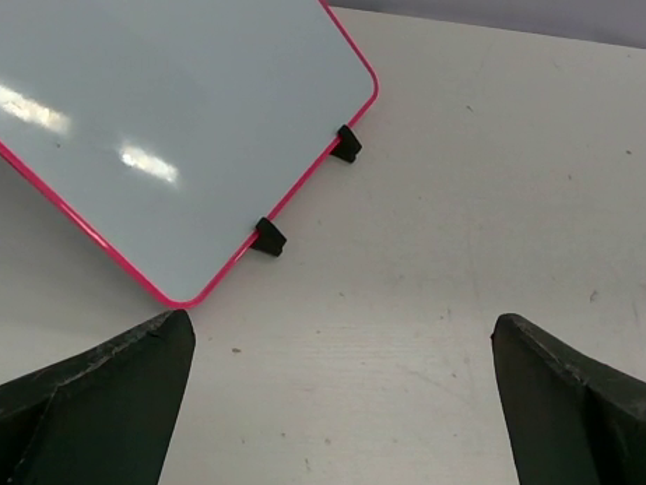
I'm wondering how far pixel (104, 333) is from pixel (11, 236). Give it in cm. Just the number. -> 12.8
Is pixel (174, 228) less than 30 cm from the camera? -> nope
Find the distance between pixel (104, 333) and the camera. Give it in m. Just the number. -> 0.453
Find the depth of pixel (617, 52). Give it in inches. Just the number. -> 30.2
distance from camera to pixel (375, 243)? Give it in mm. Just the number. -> 534
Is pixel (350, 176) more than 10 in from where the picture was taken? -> yep
